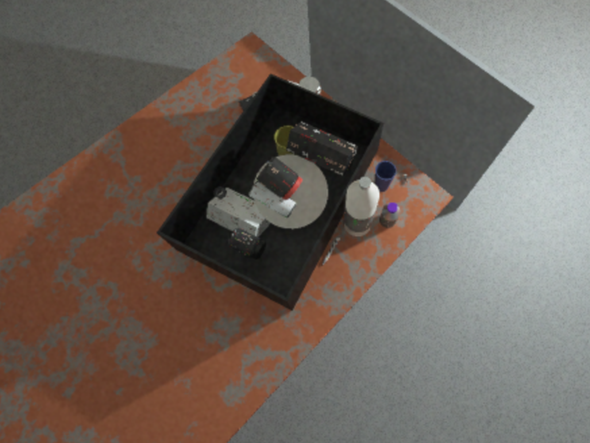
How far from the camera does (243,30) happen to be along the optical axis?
2538 mm

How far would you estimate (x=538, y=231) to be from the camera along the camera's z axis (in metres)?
2.004

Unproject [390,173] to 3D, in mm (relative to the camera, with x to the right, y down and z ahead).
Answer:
(302, -151, 1336)

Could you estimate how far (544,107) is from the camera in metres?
2.233

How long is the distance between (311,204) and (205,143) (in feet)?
1.429

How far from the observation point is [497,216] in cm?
204.5

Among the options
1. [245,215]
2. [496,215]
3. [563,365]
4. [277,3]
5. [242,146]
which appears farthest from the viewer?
[277,3]

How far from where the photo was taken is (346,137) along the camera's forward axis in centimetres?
146.0

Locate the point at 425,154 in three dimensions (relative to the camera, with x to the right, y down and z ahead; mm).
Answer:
(595, -304, 1902)

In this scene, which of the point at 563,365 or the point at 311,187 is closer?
the point at 311,187

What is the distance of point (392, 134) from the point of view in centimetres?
200.8

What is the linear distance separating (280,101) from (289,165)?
283 mm

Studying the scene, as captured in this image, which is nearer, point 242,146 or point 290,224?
point 290,224

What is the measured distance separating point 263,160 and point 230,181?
131mm

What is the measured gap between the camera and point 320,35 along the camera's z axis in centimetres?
187.5

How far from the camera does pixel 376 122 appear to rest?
50.63 inches

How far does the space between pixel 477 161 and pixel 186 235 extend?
112.0 centimetres
